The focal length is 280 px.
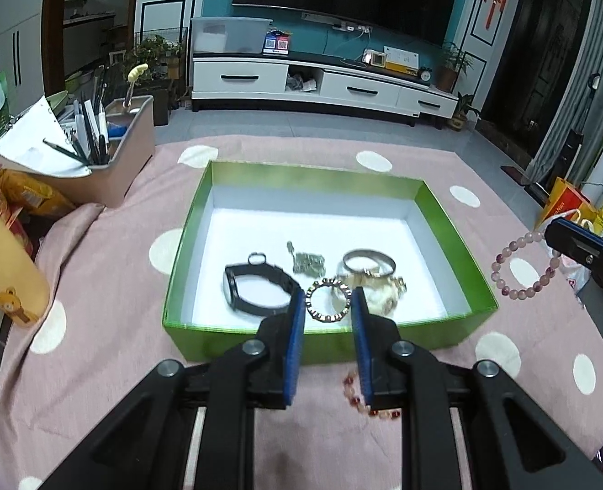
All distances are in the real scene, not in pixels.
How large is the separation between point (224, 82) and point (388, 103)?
1165 mm

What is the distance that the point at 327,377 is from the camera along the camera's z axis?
226 mm

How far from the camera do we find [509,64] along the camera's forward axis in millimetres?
1773

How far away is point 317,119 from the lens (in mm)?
1741

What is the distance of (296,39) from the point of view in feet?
5.27

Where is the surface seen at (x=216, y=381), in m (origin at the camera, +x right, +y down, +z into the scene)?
(-0.024, 0.038, 0.068)

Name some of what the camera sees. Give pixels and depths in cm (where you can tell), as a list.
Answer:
- small greenish metal charm [307,262]: 30.2 cm
- grey metal bangle [367,260]

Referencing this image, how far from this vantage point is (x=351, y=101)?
1.74 metres

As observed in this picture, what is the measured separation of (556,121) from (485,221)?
2.13 meters

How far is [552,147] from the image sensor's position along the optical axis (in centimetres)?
146.4

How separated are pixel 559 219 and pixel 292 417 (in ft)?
0.81

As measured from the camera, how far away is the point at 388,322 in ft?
0.31

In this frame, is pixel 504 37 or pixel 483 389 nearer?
pixel 483 389

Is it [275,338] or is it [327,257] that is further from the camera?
[327,257]

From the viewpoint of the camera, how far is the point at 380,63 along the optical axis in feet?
5.77

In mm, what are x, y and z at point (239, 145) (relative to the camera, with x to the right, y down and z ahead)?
(-111, -171, 460)

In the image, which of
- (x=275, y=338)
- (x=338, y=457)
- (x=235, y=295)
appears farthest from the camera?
(x=235, y=295)

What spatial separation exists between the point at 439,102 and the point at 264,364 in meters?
2.38
